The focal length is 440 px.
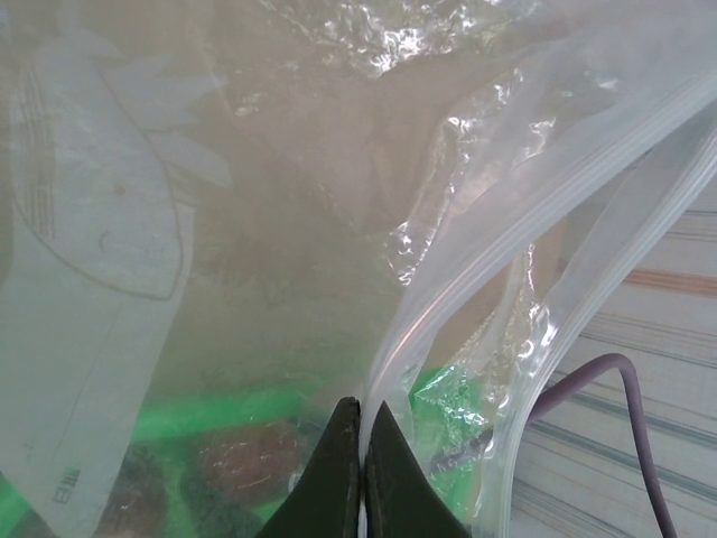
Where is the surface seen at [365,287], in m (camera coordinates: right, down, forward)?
(0.011, 0.019, 0.395)

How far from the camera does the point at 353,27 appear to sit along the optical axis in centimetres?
35.3

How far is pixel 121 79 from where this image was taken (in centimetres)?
24.9

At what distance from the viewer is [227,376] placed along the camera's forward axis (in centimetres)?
32.2

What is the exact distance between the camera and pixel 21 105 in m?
0.215

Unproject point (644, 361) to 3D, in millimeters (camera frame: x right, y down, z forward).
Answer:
(475, 156, 706)

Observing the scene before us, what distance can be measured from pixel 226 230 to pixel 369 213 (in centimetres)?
13.4

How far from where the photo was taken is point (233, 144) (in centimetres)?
30.6

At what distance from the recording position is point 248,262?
1.067 feet

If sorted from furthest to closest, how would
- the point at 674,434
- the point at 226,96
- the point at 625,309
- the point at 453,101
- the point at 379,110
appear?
the point at 625,309 → the point at 674,434 → the point at 453,101 → the point at 379,110 → the point at 226,96

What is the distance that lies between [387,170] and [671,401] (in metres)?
0.615

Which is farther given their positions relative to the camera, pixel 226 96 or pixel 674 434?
pixel 674 434

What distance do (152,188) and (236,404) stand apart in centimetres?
16.6

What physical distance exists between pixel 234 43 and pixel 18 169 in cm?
15.2

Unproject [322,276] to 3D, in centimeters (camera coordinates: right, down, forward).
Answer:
(-2.7, 0.8, 37.0)

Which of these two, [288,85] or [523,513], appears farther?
[523,513]

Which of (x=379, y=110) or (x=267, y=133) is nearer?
(x=267, y=133)

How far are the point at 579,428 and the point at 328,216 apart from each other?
2.123 ft

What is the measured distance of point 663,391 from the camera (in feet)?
2.239

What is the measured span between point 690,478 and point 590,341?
0.234 meters

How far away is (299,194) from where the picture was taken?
13.71 inches

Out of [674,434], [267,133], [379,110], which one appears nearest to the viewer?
[267,133]

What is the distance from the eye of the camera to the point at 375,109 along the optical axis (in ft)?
1.281
